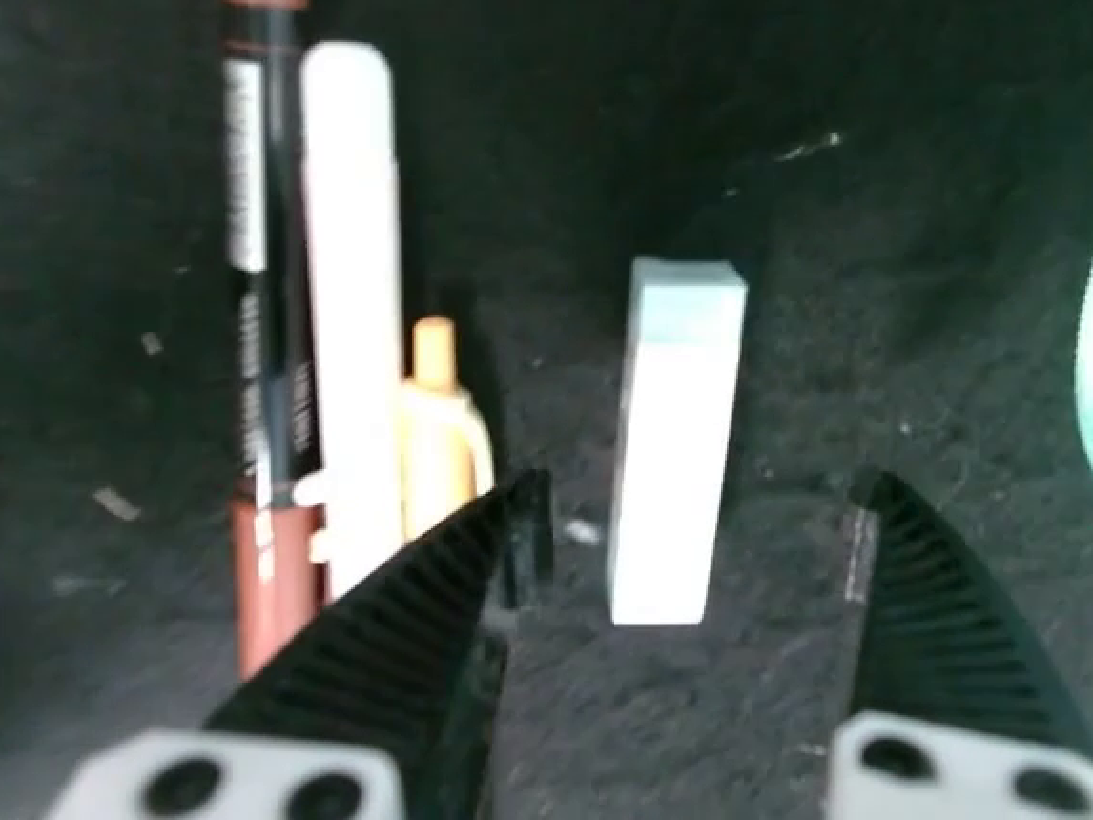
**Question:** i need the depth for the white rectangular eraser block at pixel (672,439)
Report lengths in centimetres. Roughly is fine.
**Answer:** about 15 centimetres

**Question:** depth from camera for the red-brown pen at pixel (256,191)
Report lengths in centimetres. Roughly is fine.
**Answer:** about 13 centimetres

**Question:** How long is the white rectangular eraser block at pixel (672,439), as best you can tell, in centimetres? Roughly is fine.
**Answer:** about 7 centimetres

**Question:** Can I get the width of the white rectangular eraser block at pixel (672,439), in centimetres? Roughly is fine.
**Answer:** about 2 centimetres

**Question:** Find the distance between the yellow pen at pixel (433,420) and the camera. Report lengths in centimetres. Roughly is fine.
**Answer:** about 15 centimetres

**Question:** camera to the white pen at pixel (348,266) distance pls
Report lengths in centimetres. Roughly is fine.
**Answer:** about 13 centimetres

